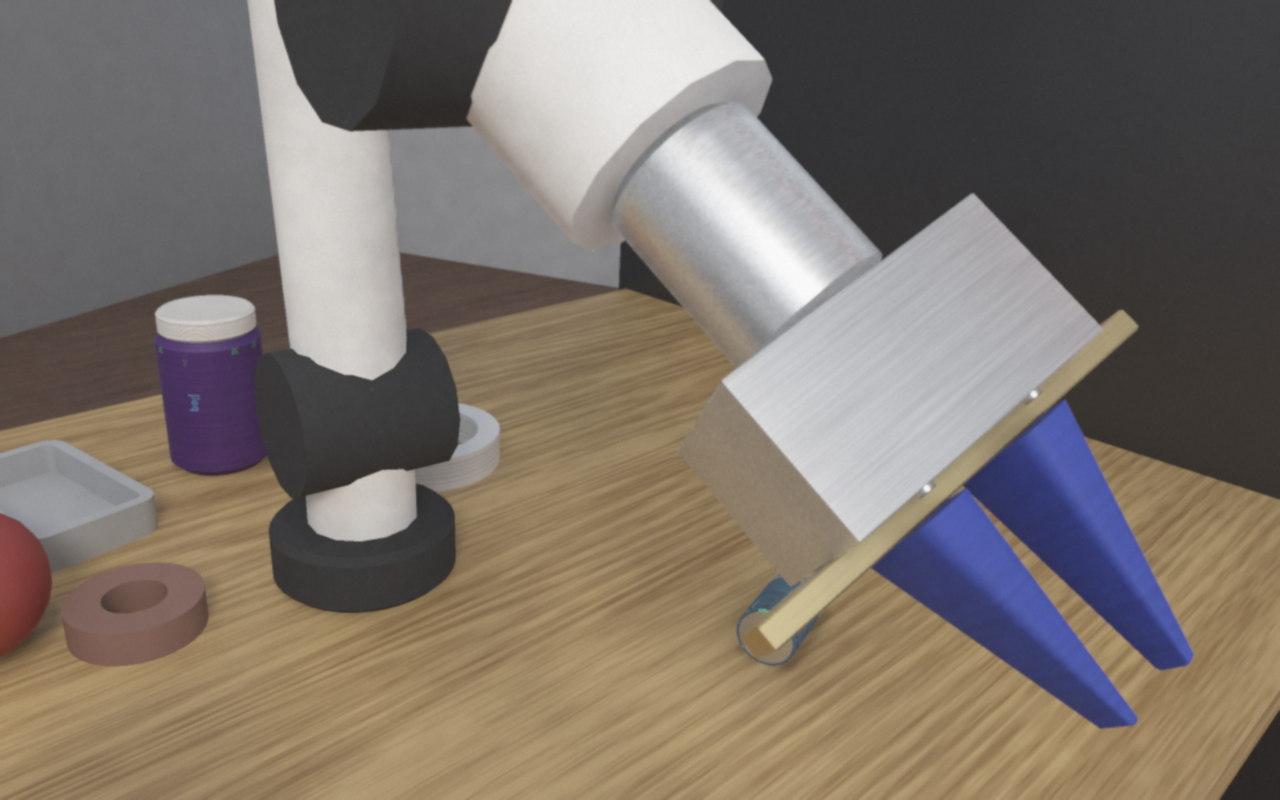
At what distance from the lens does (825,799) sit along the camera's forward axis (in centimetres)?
45.3

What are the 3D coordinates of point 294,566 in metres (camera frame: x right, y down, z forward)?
(-0.187, 0.090, 0.560)

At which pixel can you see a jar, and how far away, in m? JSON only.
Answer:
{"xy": [210, 383], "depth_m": 0.680}

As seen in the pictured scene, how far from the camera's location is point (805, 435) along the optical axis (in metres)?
0.200

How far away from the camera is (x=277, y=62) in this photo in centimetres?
49.6

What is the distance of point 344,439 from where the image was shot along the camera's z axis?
0.531 meters

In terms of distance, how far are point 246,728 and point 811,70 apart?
738 millimetres

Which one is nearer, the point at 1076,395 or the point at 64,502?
the point at 64,502

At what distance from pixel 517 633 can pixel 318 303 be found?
20.3 cm

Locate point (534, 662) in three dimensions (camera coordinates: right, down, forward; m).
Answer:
(-0.055, 0.136, 0.534)

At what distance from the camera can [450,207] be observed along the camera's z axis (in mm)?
4425

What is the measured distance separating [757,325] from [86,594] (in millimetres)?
462

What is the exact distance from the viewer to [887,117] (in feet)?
2.971

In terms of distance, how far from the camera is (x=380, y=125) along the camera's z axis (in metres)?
0.241

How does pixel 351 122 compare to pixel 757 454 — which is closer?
pixel 757 454

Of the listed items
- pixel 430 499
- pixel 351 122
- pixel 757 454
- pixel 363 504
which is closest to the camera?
pixel 757 454

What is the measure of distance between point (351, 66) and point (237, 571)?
441 millimetres

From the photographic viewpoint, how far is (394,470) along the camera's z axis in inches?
22.34
